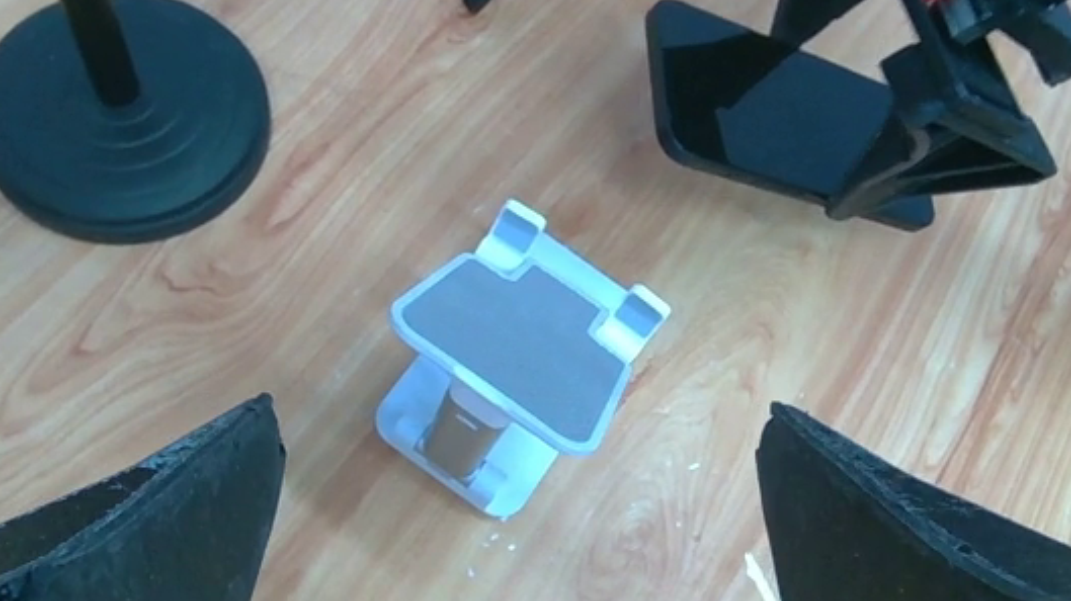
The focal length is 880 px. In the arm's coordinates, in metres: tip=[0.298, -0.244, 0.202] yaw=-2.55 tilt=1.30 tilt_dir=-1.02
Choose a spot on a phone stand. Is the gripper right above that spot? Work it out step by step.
Phone stand: pixel (527, 330)
Where the gripper would land: (439, 564)
Error right in the image ≈ 0.016 m
Error up in the image ≈ 0.056 m
Image right, in the arm's axes = (cos(yaw), sin(yaw)) = (cos(-2.55), sin(-2.55)) = (-0.830, -0.558)
Image up, in the arm's axes = (-sin(yaw), cos(yaw)) = (0.558, -0.830)
Move = error right × image right + error up × image up = 0.016 × (-0.830, -0.558) + 0.056 × (0.558, -0.830) = (0.018, -0.055) m
Goal = tip + move = (0.298, -0.244) + (0.018, -0.055) = (0.316, -0.299) m
Length of the move = √(0.018² + (-0.055)²) = 0.058 m
Lined up (within 0.02 m)? 0.058 ≥ 0.02, so no
